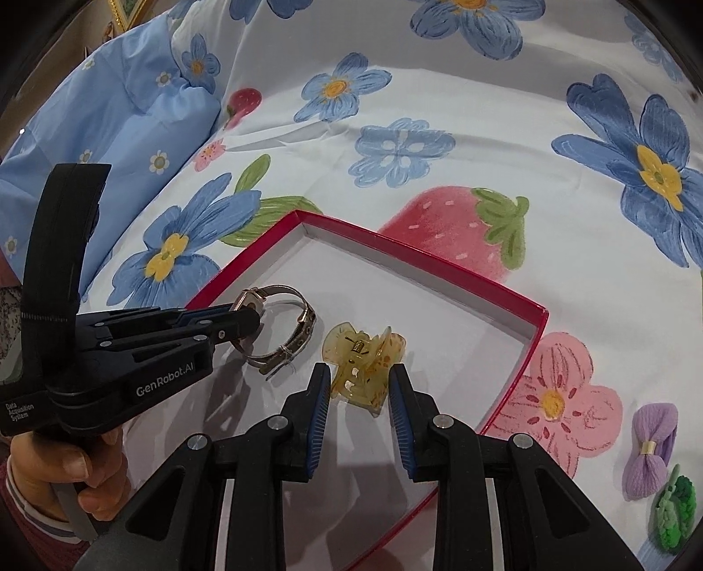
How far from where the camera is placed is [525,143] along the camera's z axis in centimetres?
18.6

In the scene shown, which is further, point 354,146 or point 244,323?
point 354,146

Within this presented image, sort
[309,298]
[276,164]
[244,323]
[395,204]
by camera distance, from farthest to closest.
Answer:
[276,164] > [395,204] > [309,298] > [244,323]

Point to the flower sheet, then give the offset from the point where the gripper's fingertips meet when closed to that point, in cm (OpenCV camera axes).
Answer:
[440,88], offset (9.6, -28.6, 10.4)

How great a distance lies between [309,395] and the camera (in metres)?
0.09

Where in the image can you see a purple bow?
(650,453)

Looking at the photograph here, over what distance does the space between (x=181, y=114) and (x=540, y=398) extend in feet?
2.25

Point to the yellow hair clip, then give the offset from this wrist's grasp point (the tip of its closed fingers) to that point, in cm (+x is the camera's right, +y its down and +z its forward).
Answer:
[363, 367], offset (0.2, -0.6, -0.8)

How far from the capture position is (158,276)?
0.26m

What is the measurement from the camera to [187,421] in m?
0.15

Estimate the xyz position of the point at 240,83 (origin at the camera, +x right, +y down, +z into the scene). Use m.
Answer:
(-0.225, -0.420, 0.357)

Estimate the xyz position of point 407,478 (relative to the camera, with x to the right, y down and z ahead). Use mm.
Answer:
(23, 82, 104)

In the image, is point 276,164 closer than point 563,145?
No

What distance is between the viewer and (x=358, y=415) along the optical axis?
5.12 inches

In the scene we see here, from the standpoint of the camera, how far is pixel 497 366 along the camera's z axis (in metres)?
0.12

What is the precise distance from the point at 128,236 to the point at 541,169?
611 mm

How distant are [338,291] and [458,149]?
0.17 metres

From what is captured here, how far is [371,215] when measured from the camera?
0.22 meters

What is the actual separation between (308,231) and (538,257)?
18.2 centimetres

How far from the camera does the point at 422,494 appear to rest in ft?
0.32
